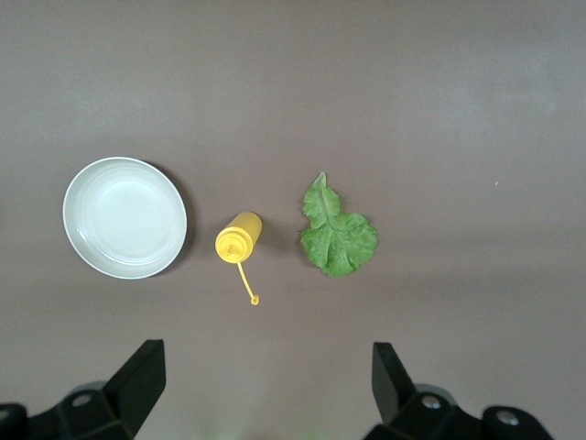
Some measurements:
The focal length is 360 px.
Is the fingertip distance to the green lettuce leaf shorter than 12 inches?
no
Is the fingertip distance to the yellow squeeze bottle shorter than 5 inches?
no
